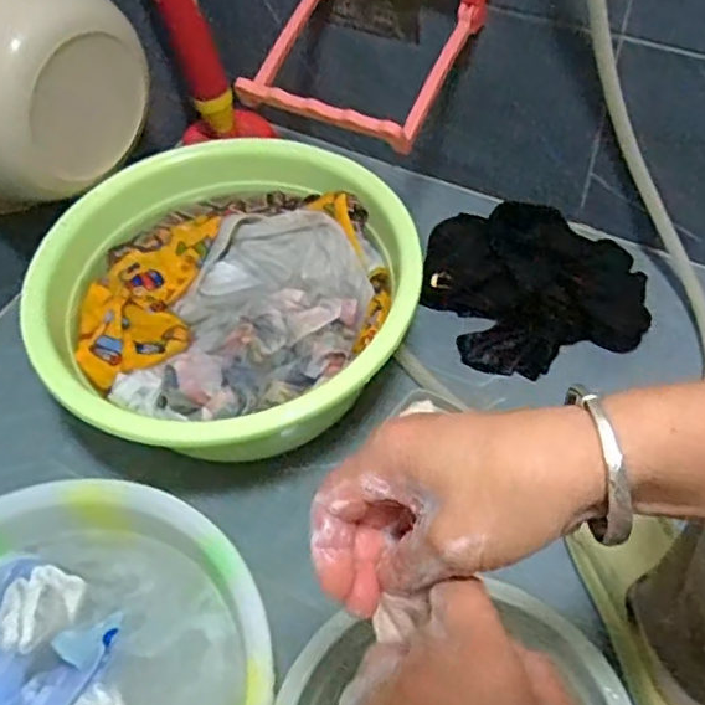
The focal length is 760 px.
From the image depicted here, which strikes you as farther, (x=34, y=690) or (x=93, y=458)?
(x=93, y=458)

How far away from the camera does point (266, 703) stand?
0.609 m

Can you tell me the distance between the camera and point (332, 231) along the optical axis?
84.0 cm

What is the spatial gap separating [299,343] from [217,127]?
49.8 centimetres

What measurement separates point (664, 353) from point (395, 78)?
0.501 meters

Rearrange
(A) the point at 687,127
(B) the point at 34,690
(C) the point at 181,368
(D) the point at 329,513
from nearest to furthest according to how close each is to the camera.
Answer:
1. (D) the point at 329,513
2. (B) the point at 34,690
3. (C) the point at 181,368
4. (A) the point at 687,127

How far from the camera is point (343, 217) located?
840 mm

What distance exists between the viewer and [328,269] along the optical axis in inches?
32.76

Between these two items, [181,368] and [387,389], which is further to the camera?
[387,389]

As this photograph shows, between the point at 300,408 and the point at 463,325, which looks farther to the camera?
the point at 463,325

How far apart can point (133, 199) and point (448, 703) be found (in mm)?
738

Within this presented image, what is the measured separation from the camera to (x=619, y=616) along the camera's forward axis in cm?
67.6

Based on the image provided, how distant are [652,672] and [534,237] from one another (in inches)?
19.66

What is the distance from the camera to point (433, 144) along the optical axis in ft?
3.410

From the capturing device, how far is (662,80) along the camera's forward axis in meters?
0.818

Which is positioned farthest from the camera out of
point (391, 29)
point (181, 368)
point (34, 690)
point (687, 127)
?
point (391, 29)

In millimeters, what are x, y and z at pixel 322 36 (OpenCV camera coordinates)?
(-41, -424, 995)

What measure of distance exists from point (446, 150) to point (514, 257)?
207mm

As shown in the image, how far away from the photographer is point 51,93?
2.621 feet

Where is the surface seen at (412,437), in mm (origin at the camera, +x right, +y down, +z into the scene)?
(24, 33, 300)

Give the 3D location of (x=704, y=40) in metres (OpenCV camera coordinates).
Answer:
(0.369, -0.328, 0.762)

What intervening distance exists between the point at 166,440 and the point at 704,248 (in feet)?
2.334

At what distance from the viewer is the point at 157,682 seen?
659 mm
